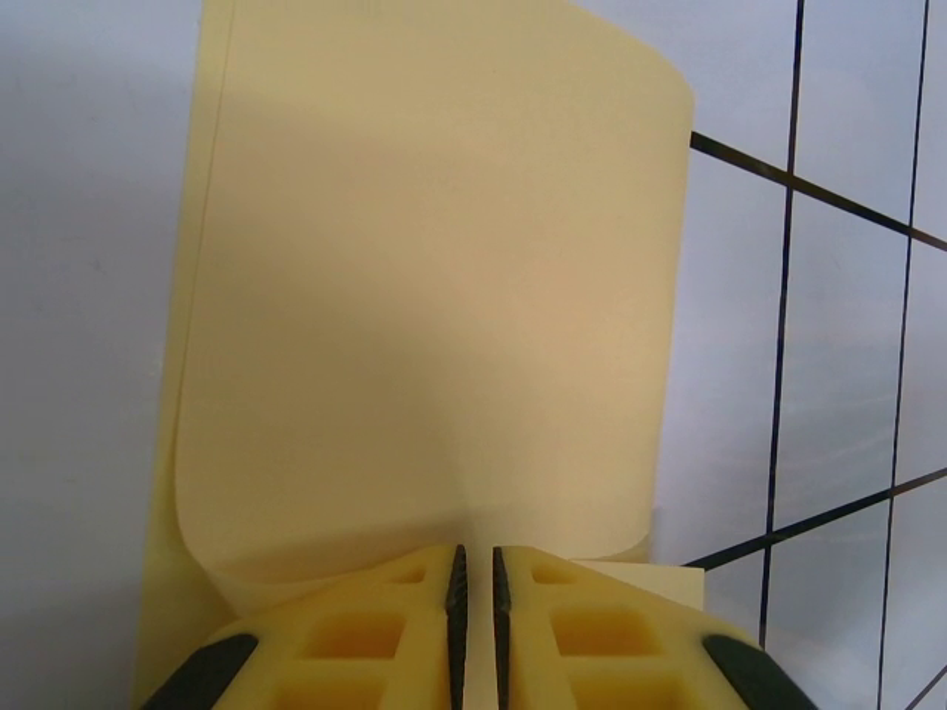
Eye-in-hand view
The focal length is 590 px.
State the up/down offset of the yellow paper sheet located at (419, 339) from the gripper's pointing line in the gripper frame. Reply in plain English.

The up/down offset of the yellow paper sheet located at (419, 339) from the tool axis, in the gripper's frame, is 3.5 cm up.

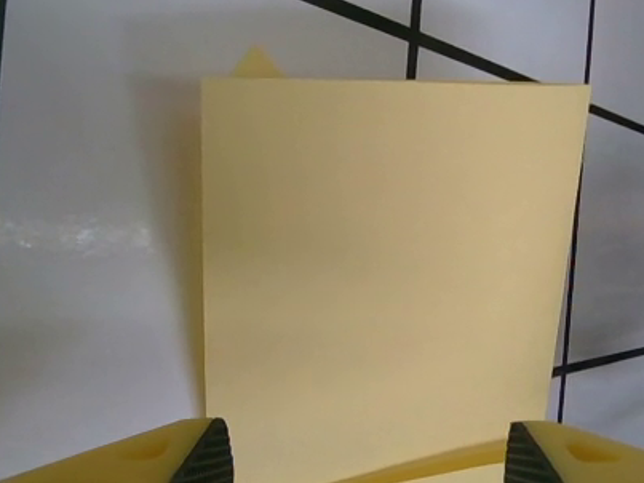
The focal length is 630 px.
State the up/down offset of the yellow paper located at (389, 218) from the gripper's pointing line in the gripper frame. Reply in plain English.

The up/down offset of the yellow paper located at (389, 218) from the tool axis, in the gripper's frame, is 1.1 cm up.

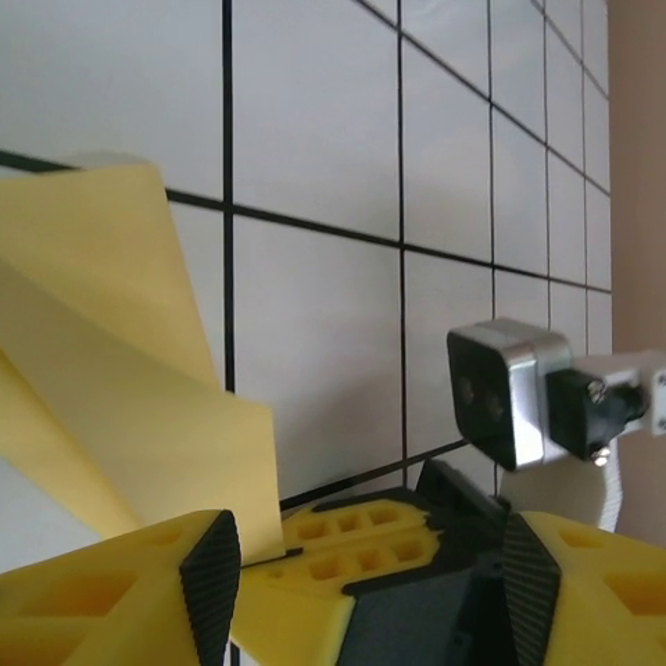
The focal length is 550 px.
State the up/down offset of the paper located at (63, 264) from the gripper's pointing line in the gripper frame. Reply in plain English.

The up/down offset of the paper located at (63, 264) from the tool axis, in the gripper's frame, is 2.9 cm up.

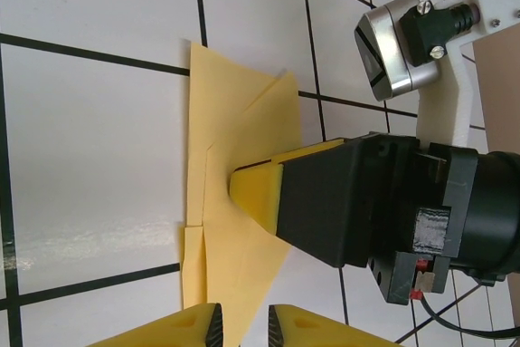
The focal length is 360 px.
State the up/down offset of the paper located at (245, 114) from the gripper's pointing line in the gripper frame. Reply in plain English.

The up/down offset of the paper located at (245, 114) from the tool axis, in the gripper's frame, is 1.7 cm up.

